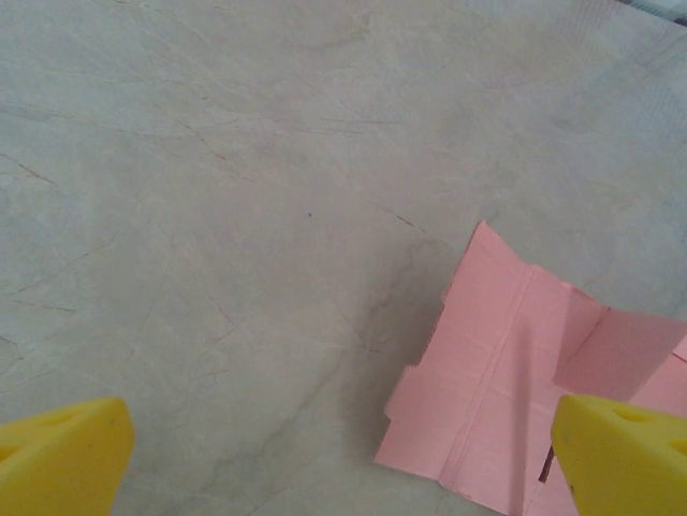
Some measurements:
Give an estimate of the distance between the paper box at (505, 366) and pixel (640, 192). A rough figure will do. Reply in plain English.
The distance separating the paper box at (505, 366) and pixel (640, 192) is roughly 25 centimeters.
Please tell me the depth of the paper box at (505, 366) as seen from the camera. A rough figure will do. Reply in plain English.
Seen from the camera, the paper box at (505, 366) lies at a depth of 17 centimeters.
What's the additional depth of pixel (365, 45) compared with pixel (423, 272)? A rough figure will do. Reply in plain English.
The offset in depth of pixel (365, 45) relative to pixel (423, 272) is 4 centimeters.
